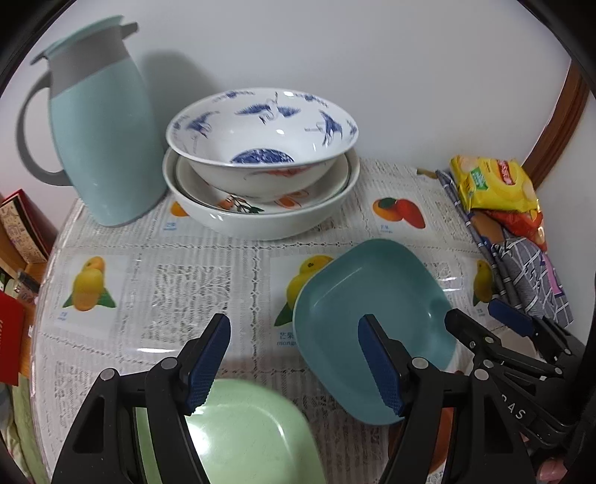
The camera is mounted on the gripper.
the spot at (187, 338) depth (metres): 0.17
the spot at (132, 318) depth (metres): 0.17
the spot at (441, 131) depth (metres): 0.30
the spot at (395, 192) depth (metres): 0.30
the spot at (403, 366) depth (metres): 0.07
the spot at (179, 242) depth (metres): 0.21
